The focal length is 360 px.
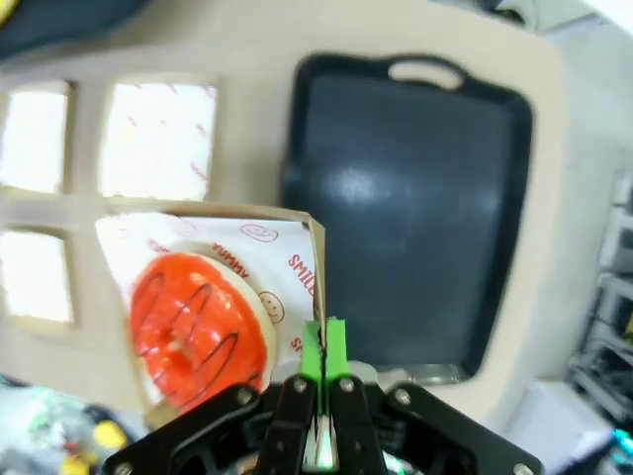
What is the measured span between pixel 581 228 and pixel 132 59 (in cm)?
173.3

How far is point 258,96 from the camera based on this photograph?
14.29 inches

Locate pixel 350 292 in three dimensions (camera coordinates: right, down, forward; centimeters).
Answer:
(3.9, 5.7, 42.2)

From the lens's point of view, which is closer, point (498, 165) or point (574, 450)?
point (498, 165)

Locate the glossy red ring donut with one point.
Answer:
[193,322]

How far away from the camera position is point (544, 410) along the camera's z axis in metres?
1.440

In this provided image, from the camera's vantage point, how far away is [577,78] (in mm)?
1138

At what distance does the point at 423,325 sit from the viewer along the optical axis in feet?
1.451

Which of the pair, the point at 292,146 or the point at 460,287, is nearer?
the point at 292,146

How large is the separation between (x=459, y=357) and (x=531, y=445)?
161.6 centimetres

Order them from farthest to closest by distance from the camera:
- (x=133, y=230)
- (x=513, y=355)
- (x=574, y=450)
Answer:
(x=574, y=450) → (x=513, y=355) → (x=133, y=230)

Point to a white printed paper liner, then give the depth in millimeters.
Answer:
(289, 265), 147 millimeters

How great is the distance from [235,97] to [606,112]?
1702 mm

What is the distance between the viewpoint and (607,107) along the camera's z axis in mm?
1177

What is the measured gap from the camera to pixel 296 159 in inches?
14.72

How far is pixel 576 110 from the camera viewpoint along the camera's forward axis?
1.174 metres

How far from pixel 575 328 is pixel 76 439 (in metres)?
2.093

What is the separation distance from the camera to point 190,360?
15.7cm

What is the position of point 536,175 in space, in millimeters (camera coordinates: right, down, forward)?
(288, -91, 405)
